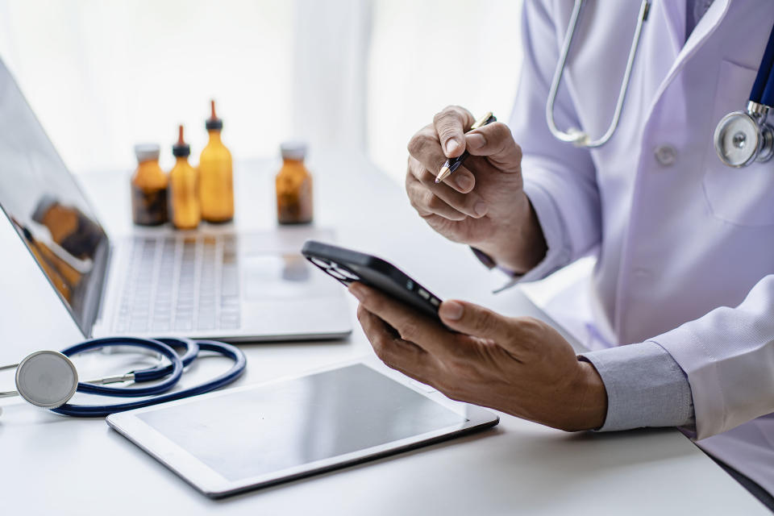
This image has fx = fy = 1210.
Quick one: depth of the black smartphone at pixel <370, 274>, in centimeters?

77 centimeters

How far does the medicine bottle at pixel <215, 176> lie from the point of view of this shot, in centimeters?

135 centimeters

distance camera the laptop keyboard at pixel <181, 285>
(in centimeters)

114 centimeters

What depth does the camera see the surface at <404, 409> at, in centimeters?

87 centimeters

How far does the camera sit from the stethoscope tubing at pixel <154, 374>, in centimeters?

92 centimeters

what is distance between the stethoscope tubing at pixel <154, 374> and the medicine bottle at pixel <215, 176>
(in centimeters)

46 centimeters

